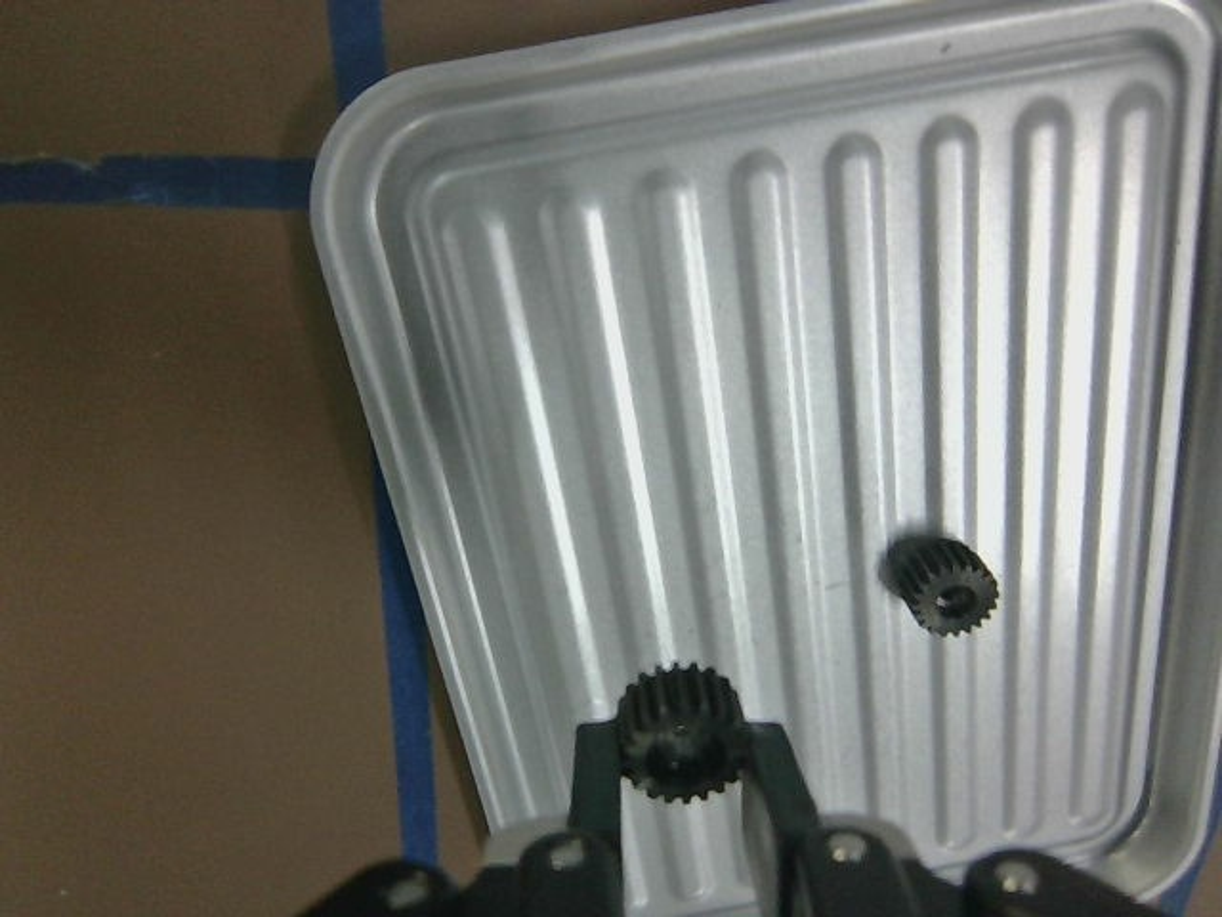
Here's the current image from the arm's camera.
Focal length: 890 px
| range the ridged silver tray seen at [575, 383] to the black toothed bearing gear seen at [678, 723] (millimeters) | 82 |
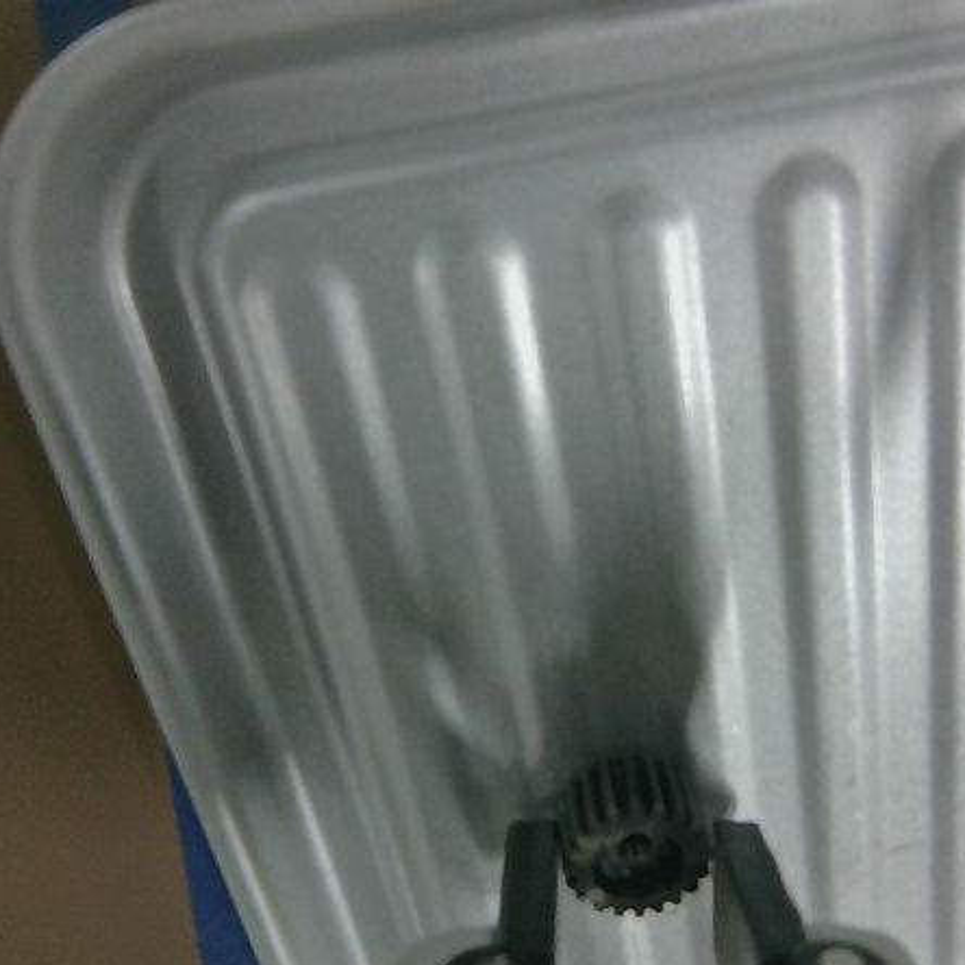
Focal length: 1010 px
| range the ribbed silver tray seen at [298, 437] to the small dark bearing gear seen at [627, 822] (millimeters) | 68 |
